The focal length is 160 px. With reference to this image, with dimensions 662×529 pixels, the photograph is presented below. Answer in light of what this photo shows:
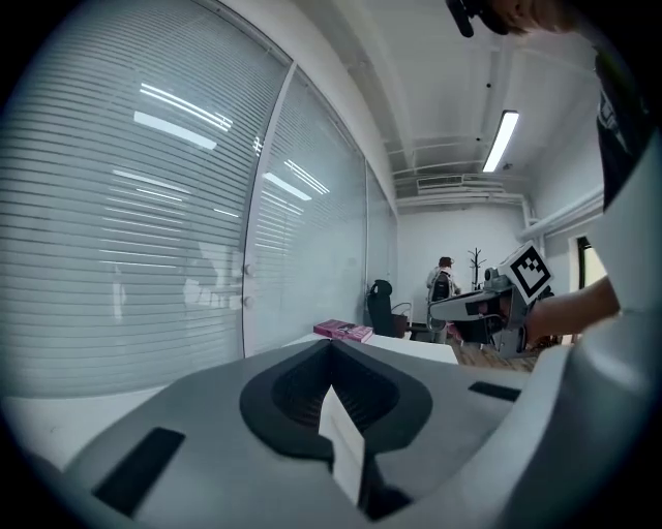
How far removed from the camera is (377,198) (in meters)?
1.765

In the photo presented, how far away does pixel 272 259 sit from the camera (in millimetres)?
542

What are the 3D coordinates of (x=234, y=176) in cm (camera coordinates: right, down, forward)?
(-28.7, -26.8, 39.3)

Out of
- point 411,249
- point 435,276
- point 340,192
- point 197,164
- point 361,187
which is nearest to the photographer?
point 197,164

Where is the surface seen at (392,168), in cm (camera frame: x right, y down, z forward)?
(136.1, -207.1, 292.7)

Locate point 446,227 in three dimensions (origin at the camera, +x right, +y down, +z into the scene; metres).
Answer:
(2.557, -0.811, 2.910)

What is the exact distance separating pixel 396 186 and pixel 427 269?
2.016m

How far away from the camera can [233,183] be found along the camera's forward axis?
0.393m

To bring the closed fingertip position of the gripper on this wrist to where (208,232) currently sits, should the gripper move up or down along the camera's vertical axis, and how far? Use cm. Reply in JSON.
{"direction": "up", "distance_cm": 13.7}

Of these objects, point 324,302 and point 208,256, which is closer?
point 208,256

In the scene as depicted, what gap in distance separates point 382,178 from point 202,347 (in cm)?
252.0

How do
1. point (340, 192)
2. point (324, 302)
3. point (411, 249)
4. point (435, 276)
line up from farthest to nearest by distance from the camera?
point (411, 249)
point (435, 276)
point (340, 192)
point (324, 302)

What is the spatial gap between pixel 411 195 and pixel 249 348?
3.840 metres

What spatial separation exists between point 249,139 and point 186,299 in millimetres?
530

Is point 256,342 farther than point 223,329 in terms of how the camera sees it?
Yes

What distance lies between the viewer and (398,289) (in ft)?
10.526

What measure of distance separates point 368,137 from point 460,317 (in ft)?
7.200

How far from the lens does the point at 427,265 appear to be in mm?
3005

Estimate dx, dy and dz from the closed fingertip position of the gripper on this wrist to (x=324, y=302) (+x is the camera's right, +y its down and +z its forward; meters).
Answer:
(-0.035, 0.149, 0.717)

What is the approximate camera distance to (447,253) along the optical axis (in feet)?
9.348

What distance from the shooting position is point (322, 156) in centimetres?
79.1

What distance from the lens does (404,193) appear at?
3175 mm

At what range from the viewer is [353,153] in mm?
1186

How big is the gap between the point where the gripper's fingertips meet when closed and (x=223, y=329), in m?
0.424

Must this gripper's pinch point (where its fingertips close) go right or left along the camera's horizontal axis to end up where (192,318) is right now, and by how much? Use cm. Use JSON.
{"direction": "left", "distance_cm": 34.7}

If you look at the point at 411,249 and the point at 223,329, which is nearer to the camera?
the point at 223,329

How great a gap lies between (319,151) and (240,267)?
0.759 meters
